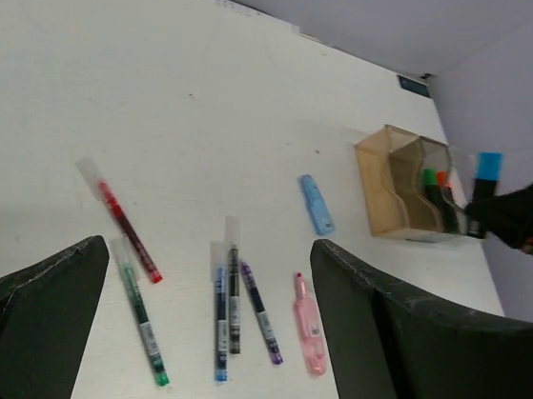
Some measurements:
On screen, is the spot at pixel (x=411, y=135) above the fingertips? yes
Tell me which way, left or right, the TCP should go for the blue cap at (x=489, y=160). right
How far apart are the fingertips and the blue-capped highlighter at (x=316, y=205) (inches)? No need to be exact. about 15 inches
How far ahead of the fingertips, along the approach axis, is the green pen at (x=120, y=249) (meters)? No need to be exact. about 0.11 meters
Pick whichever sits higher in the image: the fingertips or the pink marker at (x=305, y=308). the fingertips
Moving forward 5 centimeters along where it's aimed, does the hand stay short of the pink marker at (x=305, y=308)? yes
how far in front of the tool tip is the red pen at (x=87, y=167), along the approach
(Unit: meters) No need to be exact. about 0.18 meters
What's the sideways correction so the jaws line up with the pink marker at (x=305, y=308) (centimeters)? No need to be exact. right 10 centimeters
